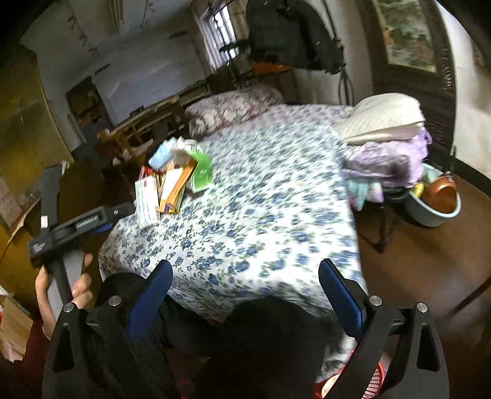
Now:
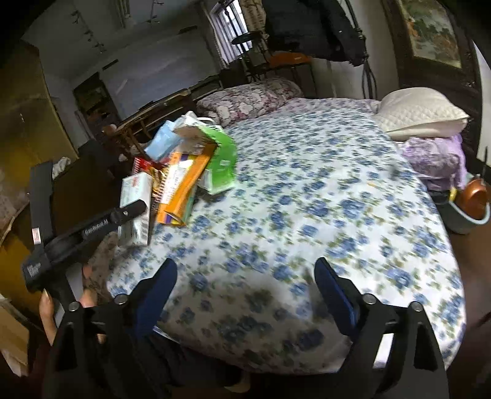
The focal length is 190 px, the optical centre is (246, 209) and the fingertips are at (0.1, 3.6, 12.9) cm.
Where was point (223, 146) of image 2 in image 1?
[202, 161]
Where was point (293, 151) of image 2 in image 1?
[252, 161]
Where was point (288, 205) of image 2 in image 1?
[241, 197]
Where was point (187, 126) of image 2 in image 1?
[178, 149]
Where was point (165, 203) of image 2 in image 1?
[163, 198]
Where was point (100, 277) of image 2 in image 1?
[115, 253]
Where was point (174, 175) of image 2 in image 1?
[170, 179]
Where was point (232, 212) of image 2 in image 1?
[207, 203]
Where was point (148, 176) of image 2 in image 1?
[152, 180]
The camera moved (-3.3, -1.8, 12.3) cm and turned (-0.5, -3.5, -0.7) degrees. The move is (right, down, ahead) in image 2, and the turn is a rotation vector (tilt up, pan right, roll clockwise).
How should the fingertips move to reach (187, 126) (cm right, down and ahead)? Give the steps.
Same point in image 1: (178, 149)
Lens distortion: large, but it mostly cancels out here
With the camera's turn undone = (178, 149) rotated by (0.5, 3.5, 0.7) degrees = (191, 148)
Parallax in y = 148 - 126 = 22 px
Pixels from centre = 148 - 209 = -61 px
Depth = (focal length * move down - pixels from centre * move ahead) / parallax = (190 * (-1.8) - (-61) * 12.3) / 22 = (-342 - (-750.3)) / 22 = 408.3 / 22 = 18.6 cm
Right of the camera: about -6.4 cm
Down from the camera: about -9.0 cm
Offset = (right, down, depth) - fingertips = (-6.4, -9.0, 18.6) - (0.1, 3.6, 12.9) = (-6.5, -12.6, 5.7) cm
Would closing now pinch that exact spot? no
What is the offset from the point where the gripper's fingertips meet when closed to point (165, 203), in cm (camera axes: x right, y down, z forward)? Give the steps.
Same point in image 1: (163, 198)
Lens distortion: too large to triangulate
Estimated depth: about 23.5 cm
Right of the camera: about -10.7 cm
Down from the camera: about -0.8 cm
Offset = (right, down, depth) - fingertips = (-10.7, -0.8, 23.5) - (0.1, 3.6, 12.9) = (-10.8, -4.4, 10.6) cm
Would closing now pinch that exact spot? no
